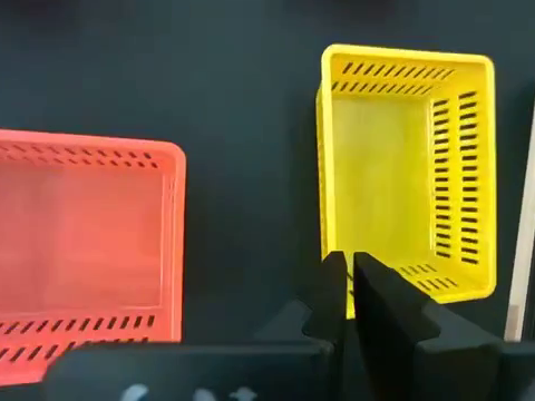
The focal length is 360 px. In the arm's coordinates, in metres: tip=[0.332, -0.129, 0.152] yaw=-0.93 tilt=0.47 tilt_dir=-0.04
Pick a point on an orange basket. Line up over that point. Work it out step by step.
Orange basket: pixel (73, 198)
Where the gripper would land: (267, 234)
Error right in the image: about -0.118 m
Error up in the image: about 0.023 m
Image right, in the arm's axes = (cos(yaw), sin(yaw)) = (cos(-0.93), sin(-0.93)) = (0.598, -0.802)
Image up, in the arm's axes = (-sin(yaw), cos(yaw)) = (0.802, 0.598)
Move = error right * image right + error up * image up = -0.118 * (0.598, -0.802) + 0.023 * (0.802, 0.598) = (-0.052, 0.108) m
Target = tip + move = (0.332, -0.129) + (-0.052, 0.108) = (0.280, -0.021) m
Distance to move = sqrt((-0.052)^2 + 0.108^2) = 0.120 m
Lined up before moving (within 0.02 m)? 0.120 >= 0.02, so no
